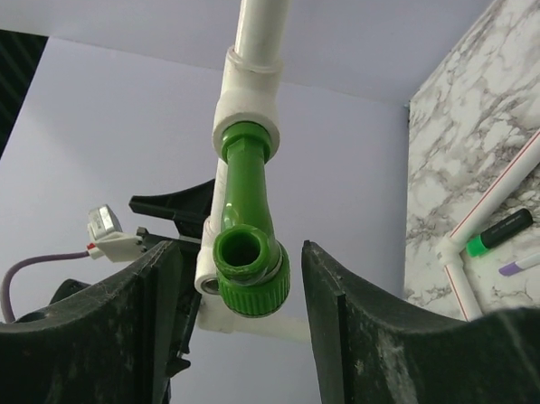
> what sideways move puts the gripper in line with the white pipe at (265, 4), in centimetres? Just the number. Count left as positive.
-1.2
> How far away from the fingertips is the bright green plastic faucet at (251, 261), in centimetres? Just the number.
0.7
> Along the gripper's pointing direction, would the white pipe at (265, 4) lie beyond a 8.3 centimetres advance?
yep
